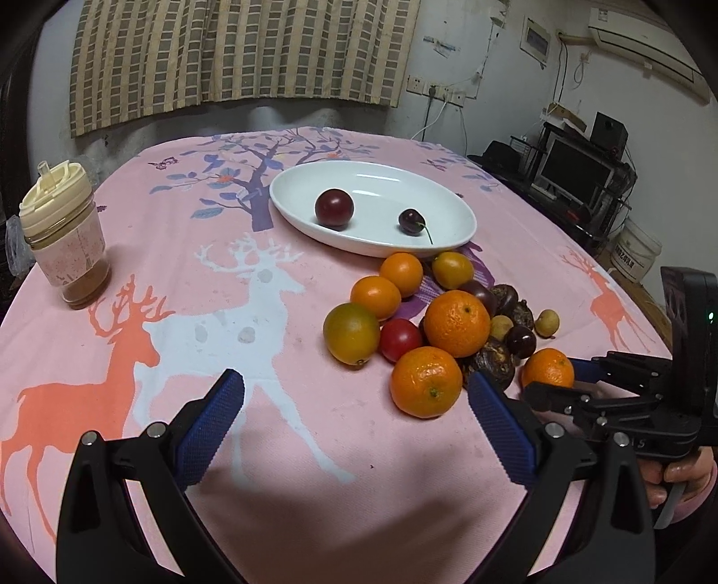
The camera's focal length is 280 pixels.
(1) Which is farther out, pixel (386, 507) or pixel (481, 104)?
Solution: pixel (481, 104)
(2) Which is farther out, pixel (408, 94) or pixel (496, 311)?
Solution: pixel (408, 94)
(3) Which is farther out, pixel (481, 285) or pixel (583, 232)?
Solution: pixel (583, 232)
(4) Distance, pixel (375, 129) to pixel (408, 94)?
Solution: 24.3 centimetres
(5) From the camera, how far is pixel (375, 129)?
Solution: 109.3 centimetres
